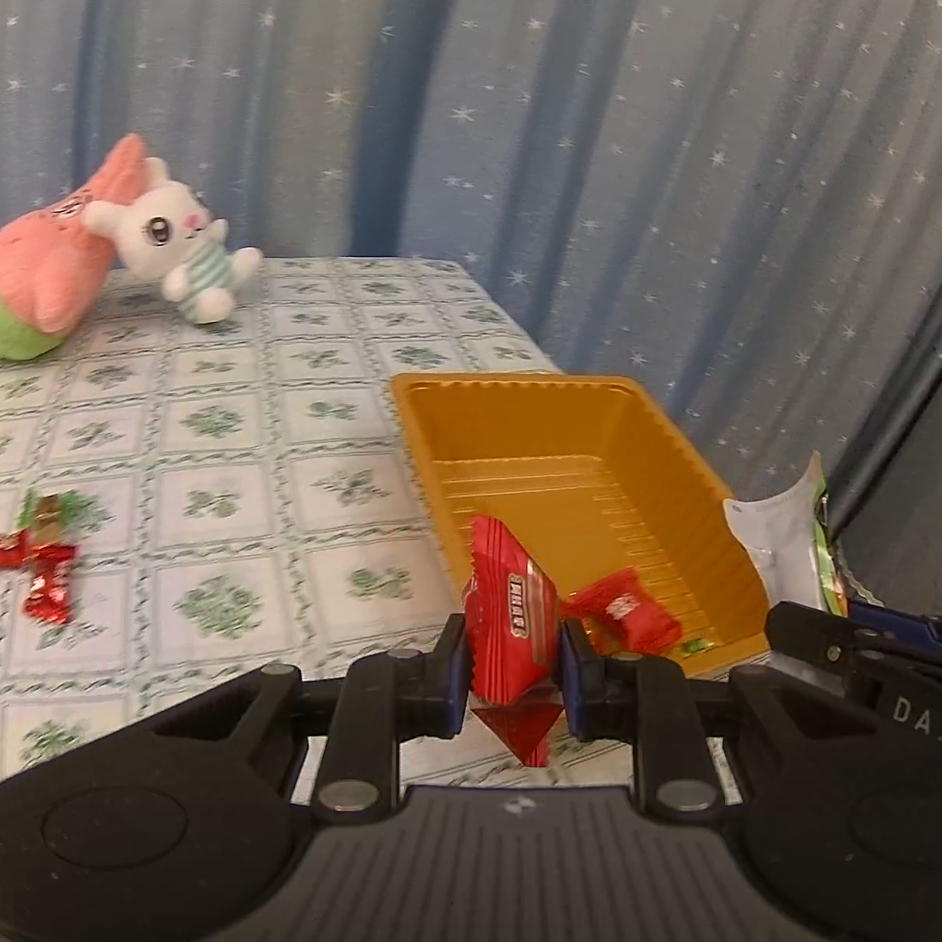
Q: Before I do anything, I need to know how wide the red snack packet at (510, 595) is. Answer in a sentence.
A: In reality, the red snack packet at (510, 595) is 0.022 meters wide.
Q: how far between the white bunny plush at (166, 235) and the red snack packet at (510, 595)
Answer in a sentence.
A: Going straight from the white bunny plush at (166, 235) to the red snack packet at (510, 595) covers 0.505 meters.
Q: Measure the orange tray at (583, 466) to the floral checked cloth at (252, 522), straight line. Answer in a sentence.
A: The straight-line distance between the orange tray at (583, 466) and the floral checked cloth at (252, 522) is 0.262 meters.
